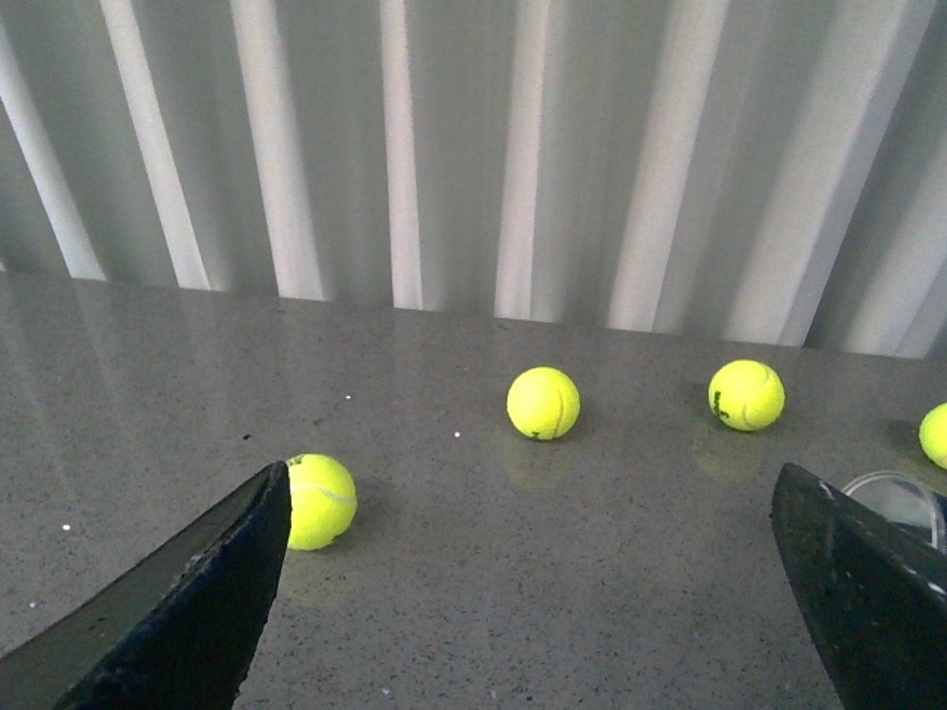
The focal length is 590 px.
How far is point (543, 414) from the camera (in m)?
0.527
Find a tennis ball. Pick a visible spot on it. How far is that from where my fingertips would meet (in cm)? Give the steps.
Where the fingertips would meet: pixel (524, 488), depth ≈ 10.2 cm
Tennis ball: pixel (747, 395), depth ≈ 55.4 cm
Forward = object depth - fingertip depth = 55.4 - 10.2 = 45.2 cm
Right of the fingertips ≈ 25.0 cm
Down from the fingertips ≈ 0.9 cm
Straight-line distance = √(forward² + right² + down²) = √(45.2² + 25.0² + 0.9²) = 51.7 cm
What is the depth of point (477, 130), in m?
0.649
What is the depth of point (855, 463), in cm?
54.8
